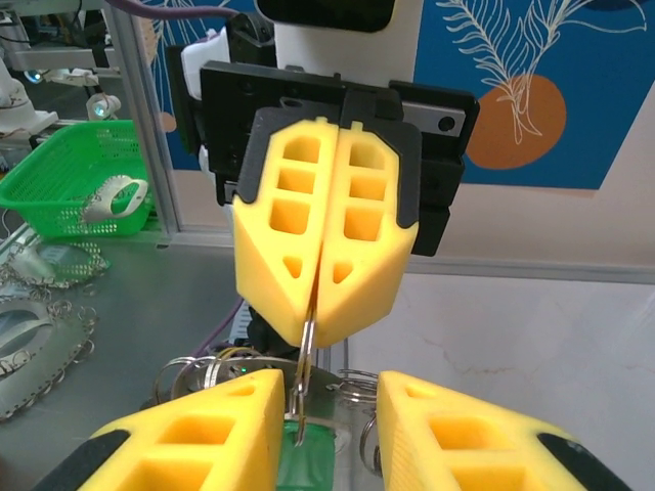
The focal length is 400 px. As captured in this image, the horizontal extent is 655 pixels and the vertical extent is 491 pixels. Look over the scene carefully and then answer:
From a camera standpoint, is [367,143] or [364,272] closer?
[364,272]

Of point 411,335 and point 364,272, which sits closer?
point 364,272

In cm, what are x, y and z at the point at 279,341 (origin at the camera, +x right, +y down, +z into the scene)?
(-4.9, 10.2, 43.1)

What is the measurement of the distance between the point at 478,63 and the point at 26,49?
71.2cm

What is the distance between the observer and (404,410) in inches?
2.79

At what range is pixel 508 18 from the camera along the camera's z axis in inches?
21.79

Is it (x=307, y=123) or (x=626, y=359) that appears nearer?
(x=307, y=123)

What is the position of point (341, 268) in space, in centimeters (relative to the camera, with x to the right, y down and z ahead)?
(0.4, 0.6, 9.9)

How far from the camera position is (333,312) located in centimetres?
9.3

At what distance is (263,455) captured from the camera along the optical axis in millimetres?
70

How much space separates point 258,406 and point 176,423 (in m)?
0.014

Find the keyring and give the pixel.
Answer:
[307,343]

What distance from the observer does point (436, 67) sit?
0.593m

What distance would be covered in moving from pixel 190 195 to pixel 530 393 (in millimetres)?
639

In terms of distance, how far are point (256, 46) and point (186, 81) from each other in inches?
8.56

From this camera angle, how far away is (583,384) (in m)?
0.543

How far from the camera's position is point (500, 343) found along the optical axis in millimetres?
595

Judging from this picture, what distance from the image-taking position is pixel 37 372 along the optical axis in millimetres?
517
